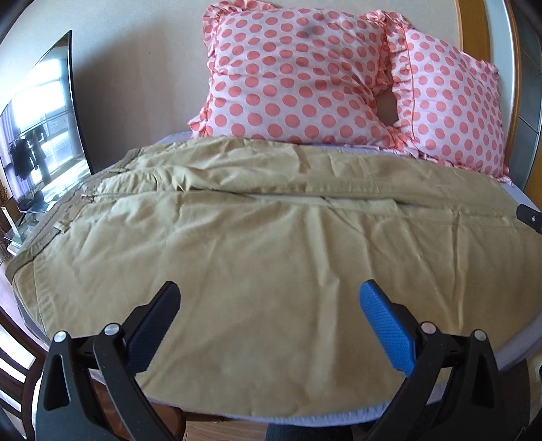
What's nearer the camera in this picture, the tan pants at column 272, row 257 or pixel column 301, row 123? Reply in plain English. the tan pants at column 272, row 257
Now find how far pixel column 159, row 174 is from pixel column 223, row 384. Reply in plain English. About 262 millimetres, straight-line.
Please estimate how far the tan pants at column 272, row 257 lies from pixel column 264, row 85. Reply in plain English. About 364 millimetres, straight-line.
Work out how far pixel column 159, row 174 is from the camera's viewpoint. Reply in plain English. Depth: 265 millimetres.
